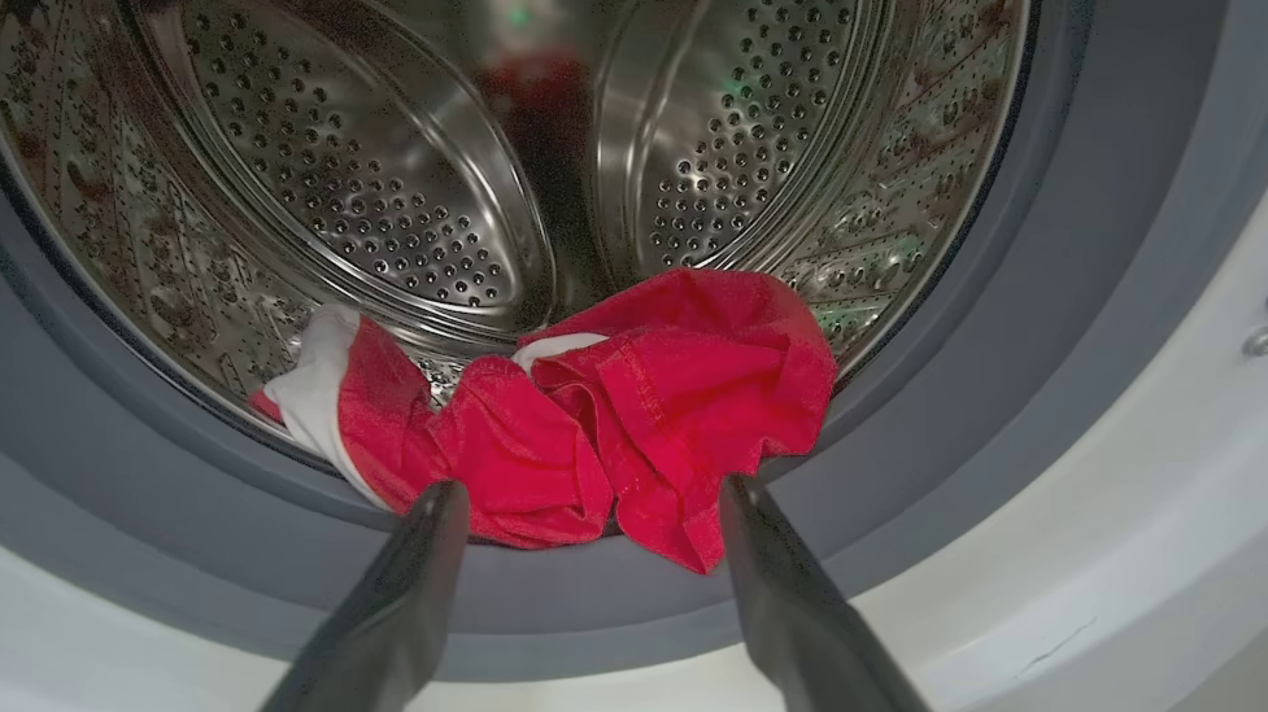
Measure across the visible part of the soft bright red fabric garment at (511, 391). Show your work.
Real size ≈ 19.9 cm
Opposite edges: (345, 367), (816, 436)
Size in pixels = √((816 − 345)² + (436 − 367)²) = 476 px
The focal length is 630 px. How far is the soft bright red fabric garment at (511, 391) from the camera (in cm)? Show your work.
Depth = focal length × real size ÷ size in pixels = 630 × 19.9 ÷ 476 = 26.3 cm
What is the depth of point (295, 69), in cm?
43.5
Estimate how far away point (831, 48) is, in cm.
43.9
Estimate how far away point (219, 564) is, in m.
0.19
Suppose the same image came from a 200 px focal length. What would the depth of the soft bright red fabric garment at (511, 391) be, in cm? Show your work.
Depth = focal length × real size ÷ size in pixels = 200 × 19.9 ÷ 476 = 8.4 cm
